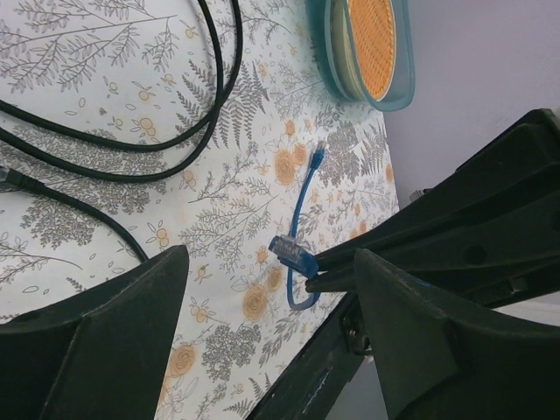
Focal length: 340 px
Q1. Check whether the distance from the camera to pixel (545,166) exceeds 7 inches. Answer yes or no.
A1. No.

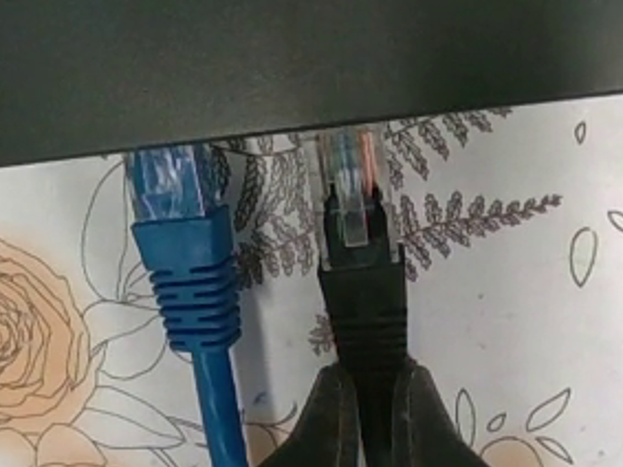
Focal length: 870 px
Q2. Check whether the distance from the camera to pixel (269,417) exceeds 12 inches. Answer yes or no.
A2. No.

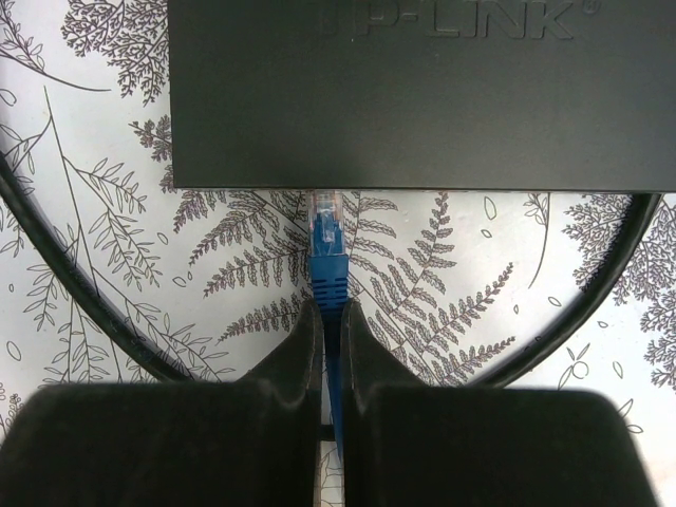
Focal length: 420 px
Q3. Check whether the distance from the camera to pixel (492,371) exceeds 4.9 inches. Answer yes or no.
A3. Yes.

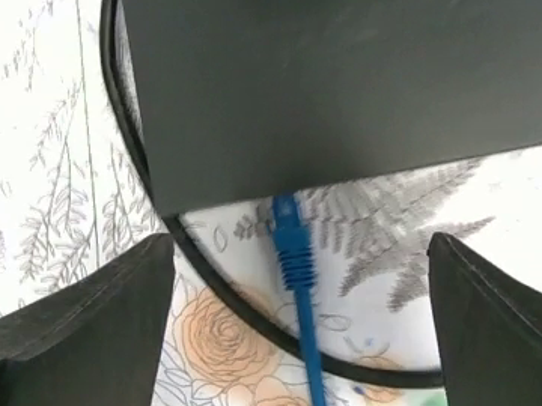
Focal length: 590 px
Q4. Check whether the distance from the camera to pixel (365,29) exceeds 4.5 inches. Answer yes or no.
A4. Yes.

